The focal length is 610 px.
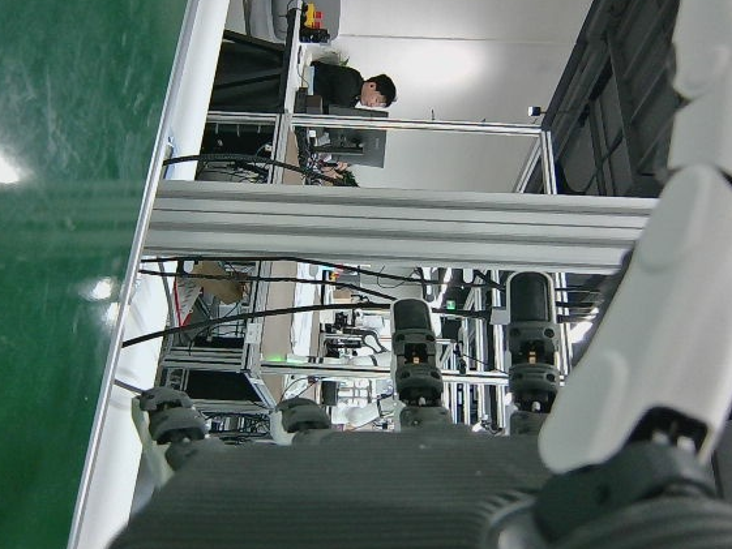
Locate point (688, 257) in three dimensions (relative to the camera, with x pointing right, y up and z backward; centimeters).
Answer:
(9.8, 0.5, -18.5)

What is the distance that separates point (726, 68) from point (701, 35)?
0.02 meters

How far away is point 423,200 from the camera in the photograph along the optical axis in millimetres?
518

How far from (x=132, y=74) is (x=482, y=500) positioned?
259 millimetres

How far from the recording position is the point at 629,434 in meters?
0.18

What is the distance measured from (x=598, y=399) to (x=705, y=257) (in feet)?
0.18

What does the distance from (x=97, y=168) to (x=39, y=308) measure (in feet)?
0.24

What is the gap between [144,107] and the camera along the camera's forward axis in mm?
326

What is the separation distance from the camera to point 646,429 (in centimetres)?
18.1

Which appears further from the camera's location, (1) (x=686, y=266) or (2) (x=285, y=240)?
(2) (x=285, y=240)

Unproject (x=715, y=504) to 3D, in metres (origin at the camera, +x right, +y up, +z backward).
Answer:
(0.091, -0.060, -0.158)

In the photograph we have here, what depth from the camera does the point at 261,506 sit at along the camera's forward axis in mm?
185

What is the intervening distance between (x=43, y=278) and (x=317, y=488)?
0.425ft

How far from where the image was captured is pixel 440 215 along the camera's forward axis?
0.51 metres

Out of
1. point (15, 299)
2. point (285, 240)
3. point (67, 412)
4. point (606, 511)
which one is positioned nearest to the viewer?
point (606, 511)

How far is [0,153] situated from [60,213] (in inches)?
1.79

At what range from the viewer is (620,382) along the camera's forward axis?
7.36 inches

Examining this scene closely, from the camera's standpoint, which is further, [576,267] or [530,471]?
[576,267]

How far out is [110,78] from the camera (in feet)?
0.91

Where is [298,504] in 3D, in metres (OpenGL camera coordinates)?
(-0.021, -0.070, -0.185)

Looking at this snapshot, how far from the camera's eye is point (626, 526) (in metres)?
0.15

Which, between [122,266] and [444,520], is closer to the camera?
[444,520]

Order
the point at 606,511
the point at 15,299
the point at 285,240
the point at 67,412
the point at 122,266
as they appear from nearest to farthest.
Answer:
the point at 606,511 < the point at 15,299 < the point at 67,412 < the point at 122,266 < the point at 285,240
